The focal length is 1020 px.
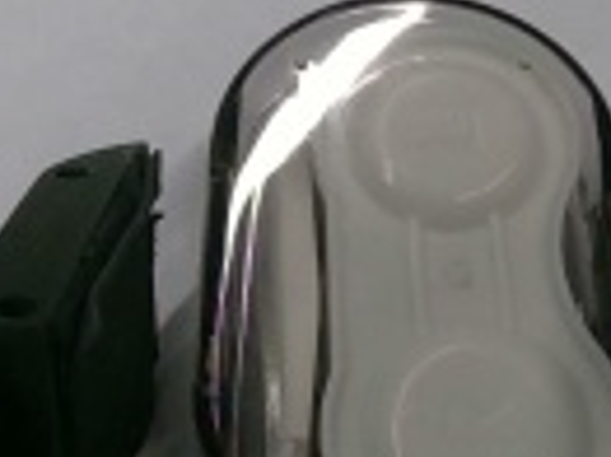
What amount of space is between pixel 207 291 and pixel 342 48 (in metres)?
0.032

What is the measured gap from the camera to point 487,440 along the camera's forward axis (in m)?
0.087

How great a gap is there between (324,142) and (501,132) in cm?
1.8

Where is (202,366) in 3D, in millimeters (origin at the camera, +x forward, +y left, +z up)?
(84, 9, -11)

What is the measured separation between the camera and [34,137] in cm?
12.2

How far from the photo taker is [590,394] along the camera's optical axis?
0.289ft

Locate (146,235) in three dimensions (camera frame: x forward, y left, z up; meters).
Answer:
(0.091, 0.014, -0.001)

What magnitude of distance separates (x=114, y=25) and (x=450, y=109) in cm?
5.1

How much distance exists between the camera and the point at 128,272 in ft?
0.279

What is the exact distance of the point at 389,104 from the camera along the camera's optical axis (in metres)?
0.102

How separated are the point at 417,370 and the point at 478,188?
0.065 feet

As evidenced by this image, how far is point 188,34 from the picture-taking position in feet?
0.426

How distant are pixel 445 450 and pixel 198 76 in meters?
0.061

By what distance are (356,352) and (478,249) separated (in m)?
0.016

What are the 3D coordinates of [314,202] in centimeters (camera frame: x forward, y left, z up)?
(9.7, -0.1, 0.2)

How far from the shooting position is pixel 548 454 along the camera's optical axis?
0.086 meters

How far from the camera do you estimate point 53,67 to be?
0.128 m

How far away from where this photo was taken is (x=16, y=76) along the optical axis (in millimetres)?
127
